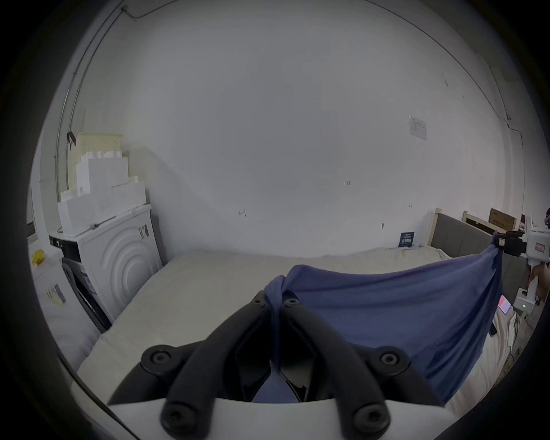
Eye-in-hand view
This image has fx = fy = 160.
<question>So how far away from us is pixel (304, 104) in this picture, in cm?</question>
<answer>I'd estimate 78 centimetres.</answer>
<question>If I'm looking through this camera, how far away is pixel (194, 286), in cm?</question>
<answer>Roughly 65 centimetres.</answer>
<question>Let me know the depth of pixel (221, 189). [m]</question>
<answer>The depth is 0.92 metres.</answer>
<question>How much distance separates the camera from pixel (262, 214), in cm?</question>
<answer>Looks like 97 centimetres.</answer>
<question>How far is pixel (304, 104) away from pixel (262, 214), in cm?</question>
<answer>It comes to 71 centimetres.</answer>
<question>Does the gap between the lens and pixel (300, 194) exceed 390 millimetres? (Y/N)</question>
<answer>Y</answer>
